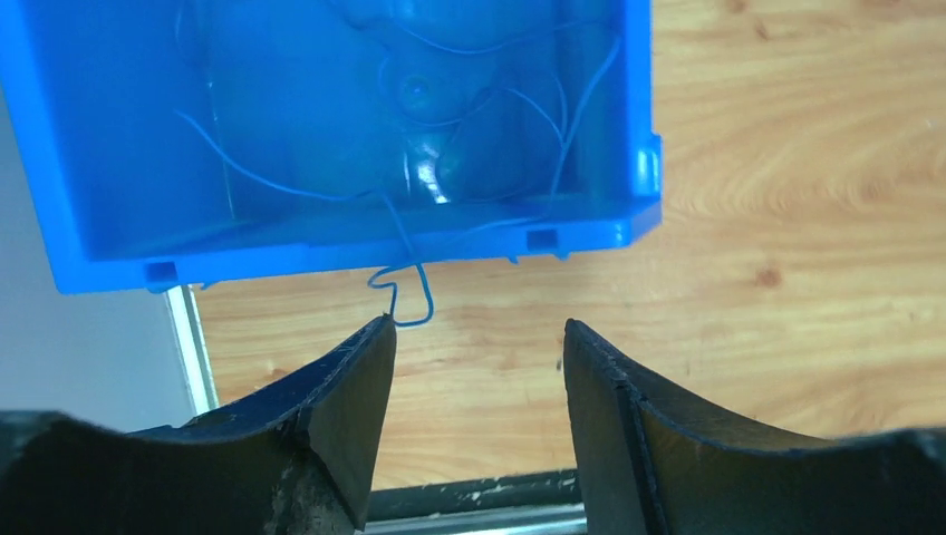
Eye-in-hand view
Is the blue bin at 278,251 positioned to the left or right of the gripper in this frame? left
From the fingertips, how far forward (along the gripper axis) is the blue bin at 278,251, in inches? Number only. 1.2
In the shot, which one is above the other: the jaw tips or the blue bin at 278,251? the blue bin at 278,251
